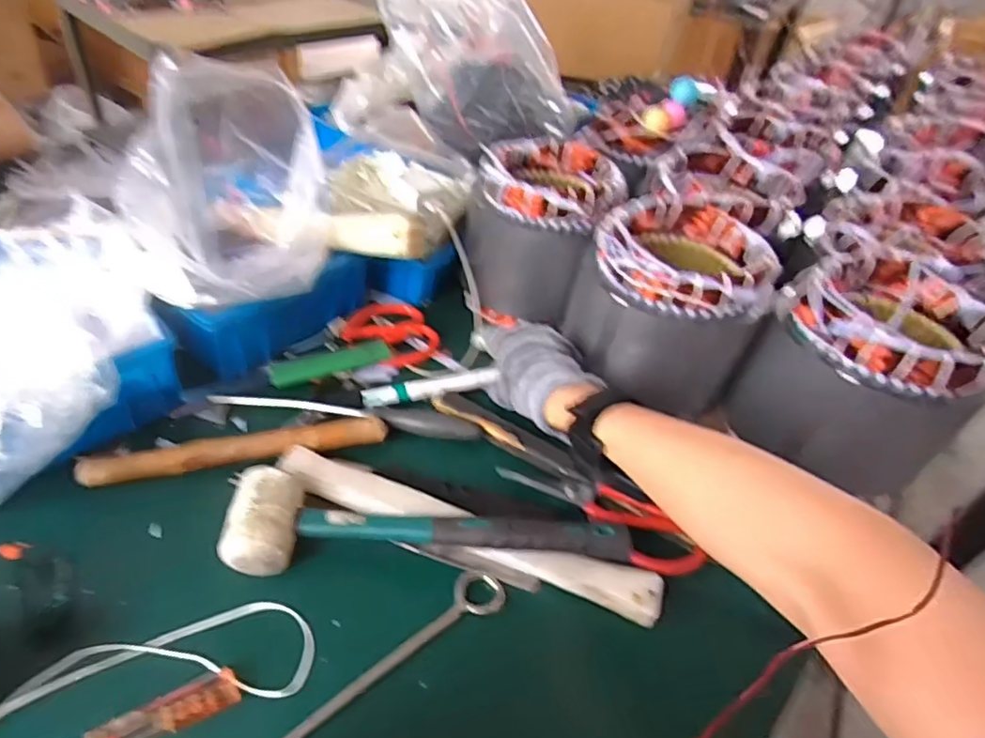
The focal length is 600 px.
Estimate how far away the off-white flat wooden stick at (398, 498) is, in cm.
45.8
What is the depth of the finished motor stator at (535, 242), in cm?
64.1
